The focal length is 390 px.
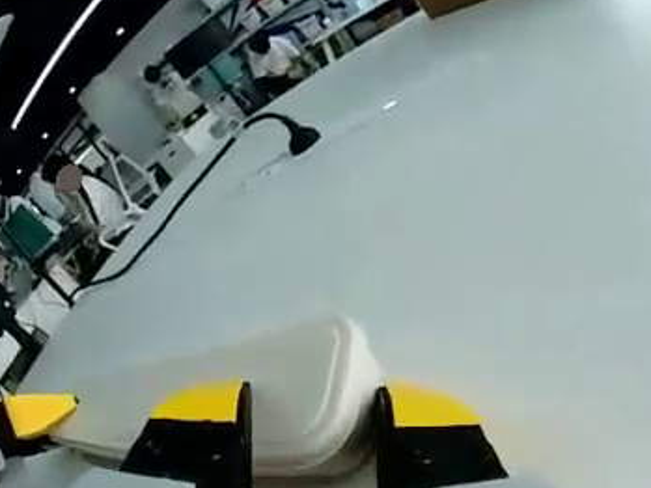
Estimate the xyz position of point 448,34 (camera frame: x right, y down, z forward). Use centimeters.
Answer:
(17.4, -28.5, 46.9)

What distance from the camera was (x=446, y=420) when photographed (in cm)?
9.1

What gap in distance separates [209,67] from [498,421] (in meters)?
4.37

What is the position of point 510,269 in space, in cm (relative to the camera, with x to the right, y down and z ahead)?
(7.4, 1.1, 14.6)

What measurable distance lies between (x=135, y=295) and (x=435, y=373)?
0.40 meters

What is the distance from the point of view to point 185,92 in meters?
4.24

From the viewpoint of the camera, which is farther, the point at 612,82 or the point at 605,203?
the point at 612,82

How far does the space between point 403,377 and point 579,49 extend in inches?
10.69

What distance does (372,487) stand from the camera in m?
0.11

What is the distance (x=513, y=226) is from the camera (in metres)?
0.16

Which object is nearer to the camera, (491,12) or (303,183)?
(303,183)

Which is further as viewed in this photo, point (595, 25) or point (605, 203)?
point (595, 25)

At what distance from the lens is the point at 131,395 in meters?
0.17

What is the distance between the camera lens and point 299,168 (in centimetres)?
40.5

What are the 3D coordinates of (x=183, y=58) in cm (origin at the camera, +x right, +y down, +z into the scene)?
(-154.5, -202.2, 377.5)

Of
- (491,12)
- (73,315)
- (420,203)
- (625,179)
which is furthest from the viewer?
(73,315)

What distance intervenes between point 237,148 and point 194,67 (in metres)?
3.74

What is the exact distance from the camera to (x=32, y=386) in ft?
1.45

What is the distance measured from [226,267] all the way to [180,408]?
0.765ft

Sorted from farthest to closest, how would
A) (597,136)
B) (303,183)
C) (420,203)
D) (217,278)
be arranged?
(303,183) → (217,278) → (420,203) → (597,136)

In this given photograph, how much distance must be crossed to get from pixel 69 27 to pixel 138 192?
2.48 meters

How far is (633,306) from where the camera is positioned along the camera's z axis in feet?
0.32

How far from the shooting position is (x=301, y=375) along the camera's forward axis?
12.3cm
